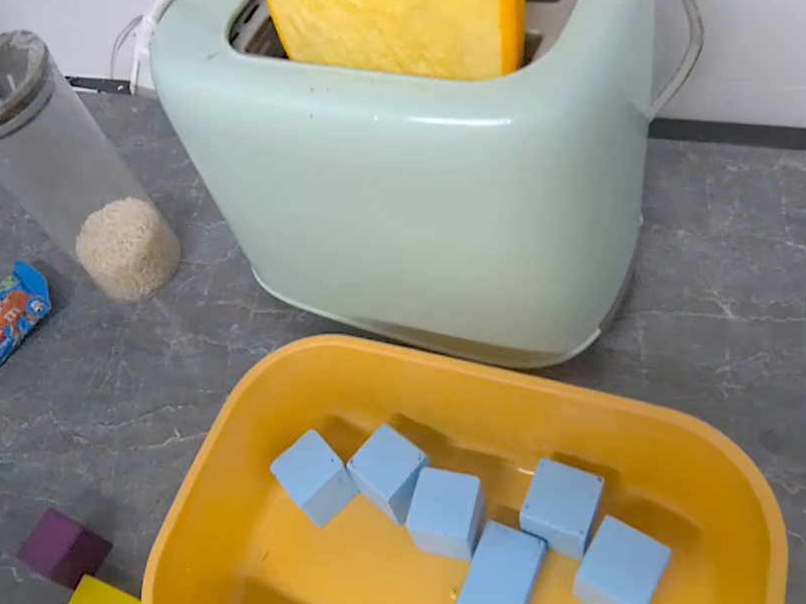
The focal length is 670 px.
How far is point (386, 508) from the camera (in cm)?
33.3
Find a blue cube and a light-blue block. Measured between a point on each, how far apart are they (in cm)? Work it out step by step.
Blue cube: pixel (565, 491), depth ≈ 30.0 cm
Light-blue block: pixel (498, 587), depth ≈ 30.0 cm
Offset in the image plane ≈ 5.0 cm
Depth offset = 30.0 - 30.0 = 0.0 cm
Distance = √(offset in the image plane² + depth offset²) = √(5.0² + 0.0²) = 5.0 cm
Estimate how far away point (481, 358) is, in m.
0.357
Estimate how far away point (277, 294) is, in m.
0.412
